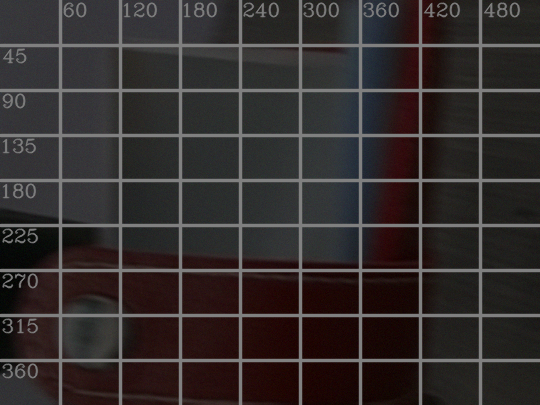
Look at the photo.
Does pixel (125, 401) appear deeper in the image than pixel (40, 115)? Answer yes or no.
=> No
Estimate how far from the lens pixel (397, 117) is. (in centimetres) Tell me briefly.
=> Close to 12.7 cm.
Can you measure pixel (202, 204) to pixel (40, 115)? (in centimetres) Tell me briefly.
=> roughly 59.6 cm
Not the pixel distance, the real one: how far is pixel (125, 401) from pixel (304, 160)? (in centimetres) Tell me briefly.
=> My estimate is 6.7 cm.
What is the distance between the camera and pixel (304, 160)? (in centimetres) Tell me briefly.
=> 16.4 cm.
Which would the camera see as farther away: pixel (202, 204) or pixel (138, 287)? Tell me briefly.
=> Pixel (202, 204) is deeper.
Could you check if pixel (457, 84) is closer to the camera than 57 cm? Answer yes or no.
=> Yes
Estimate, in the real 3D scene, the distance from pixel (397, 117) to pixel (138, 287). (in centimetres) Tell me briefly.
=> Roughly 4.3 cm in a straight line.
